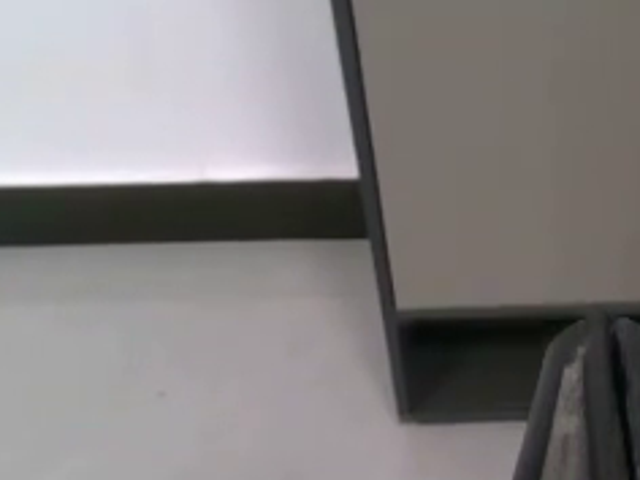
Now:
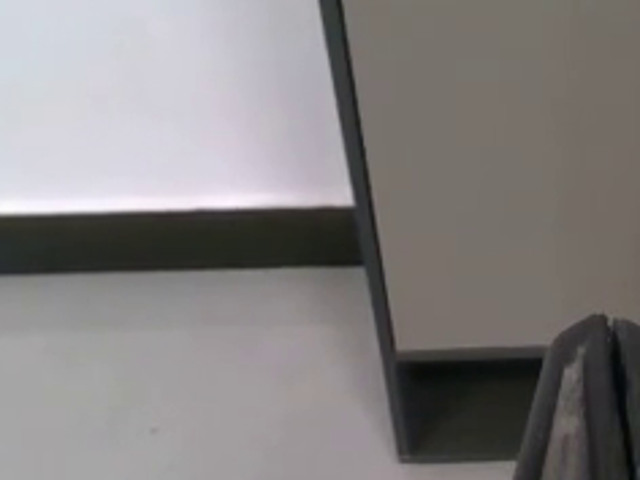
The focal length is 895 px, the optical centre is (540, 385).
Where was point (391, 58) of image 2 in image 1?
[398, 22]
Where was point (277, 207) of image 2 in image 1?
[283, 179]
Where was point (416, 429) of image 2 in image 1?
[417, 390]
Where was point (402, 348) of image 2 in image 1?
[404, 308]
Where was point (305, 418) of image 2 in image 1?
[308, 384]
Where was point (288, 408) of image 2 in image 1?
[293, 374]
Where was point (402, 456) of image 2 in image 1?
[404, 417]
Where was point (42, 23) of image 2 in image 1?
out of view
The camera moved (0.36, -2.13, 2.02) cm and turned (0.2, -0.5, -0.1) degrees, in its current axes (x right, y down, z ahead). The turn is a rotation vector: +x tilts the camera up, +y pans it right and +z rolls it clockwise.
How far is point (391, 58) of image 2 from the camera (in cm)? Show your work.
Same point in image 1: (398, 22)
Lens distortion: small
Corrected for the turn = (398, 22) rotated by (-0.2, 0.5, 0.1) degrees = (407, 26)
Disparity in y = 26 - 58 = -32 px
Pixels from centre = 26 - 385 = -359 px
Depth = (focal length × move down - pixels from centre × move ahead) / disparity = (895 × (-2.13) - (-359) × 2.02) / (-32) = (-1906.35 - (-725.18)) / (-32) = -1181.17 / (-32) = 36.9 cm
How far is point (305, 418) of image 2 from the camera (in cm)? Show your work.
Same point in image 1: (308, 384)
Lens distortion: small
Corrected for the turn = (308, 384) rotated by (-0.2, 0.5, 0.1) degrees = (316, 387)
Disparity in y = 387 - 418 = -31 px
Pixels from centre = 387 - 385 = 2 px
Depth = (focal length × move down - pixels from centre × move ahead) / disparity = (895 × (-2.13) - 2 × 2.02) / (-31) = (-1906.35 - 4.04) / (-31) = -1910.39 / (-31) = 61.6 cm
